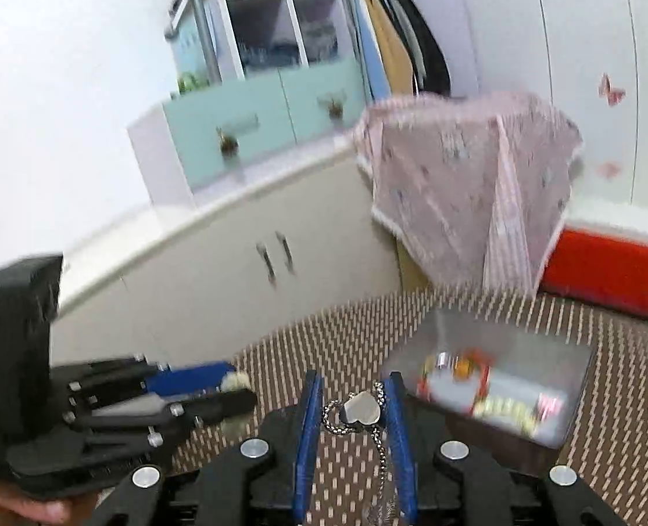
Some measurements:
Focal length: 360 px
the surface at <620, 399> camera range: 21 centimeters
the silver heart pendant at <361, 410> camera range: 11 centimeters
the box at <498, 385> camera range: 27 centimeters
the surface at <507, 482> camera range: 5 centimeters
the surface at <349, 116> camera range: 118 centimeters
